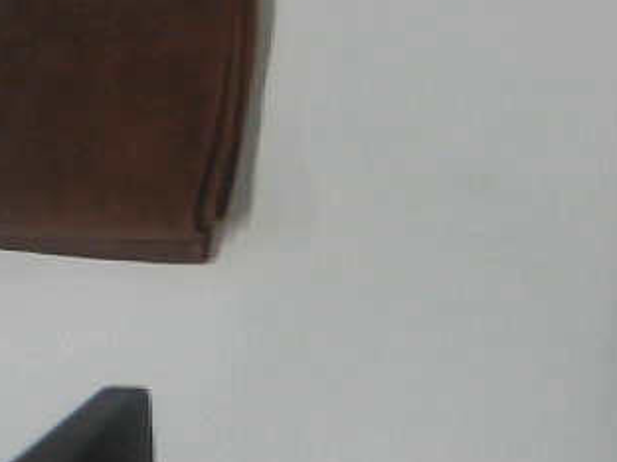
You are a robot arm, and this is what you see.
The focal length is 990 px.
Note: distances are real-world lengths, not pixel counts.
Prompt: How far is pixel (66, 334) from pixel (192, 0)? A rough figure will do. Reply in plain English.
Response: Just about 0.17 meters.

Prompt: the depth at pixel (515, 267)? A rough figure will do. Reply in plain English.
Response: 0.42 meters or so.

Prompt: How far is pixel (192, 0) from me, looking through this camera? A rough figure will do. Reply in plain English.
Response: 0.47 meters or so.

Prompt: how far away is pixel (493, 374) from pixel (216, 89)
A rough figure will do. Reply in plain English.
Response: roughly 0.18 meters

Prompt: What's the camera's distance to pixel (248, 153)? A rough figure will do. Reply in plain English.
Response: The camera is 0.47 meters from pixel (248, 153).

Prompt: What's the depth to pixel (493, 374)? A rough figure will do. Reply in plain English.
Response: 0.41 meters from the camera.

